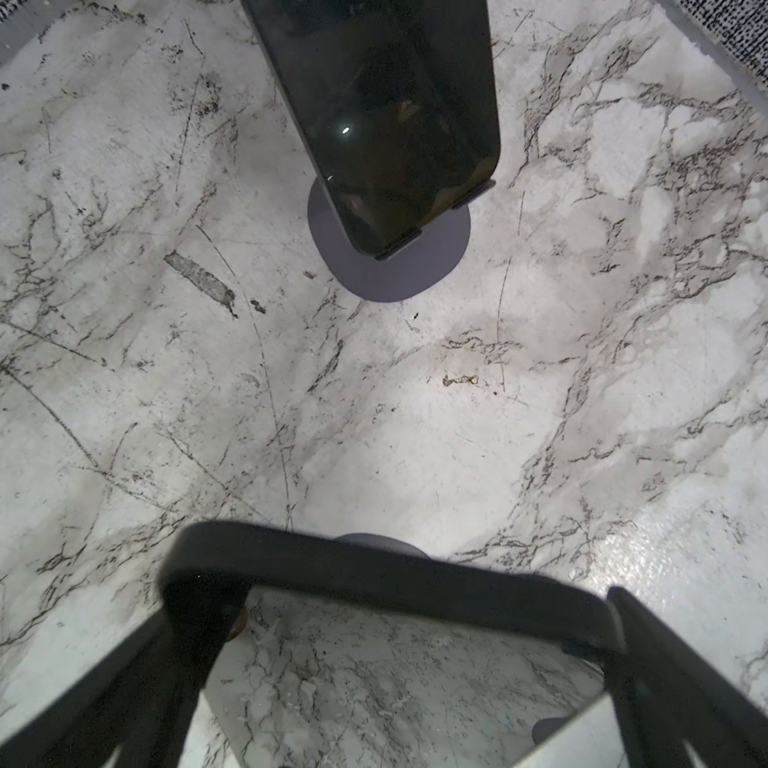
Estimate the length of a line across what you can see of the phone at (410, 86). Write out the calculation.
Real span ≈ 7.1 cm
Edges: (300, 135), (490, 51)
Span in pixels = √((490 - 300)² + (135 - 51)²) = 208 px
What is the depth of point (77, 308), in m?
0.223
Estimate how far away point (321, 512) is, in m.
0.222
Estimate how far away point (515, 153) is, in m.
0.245
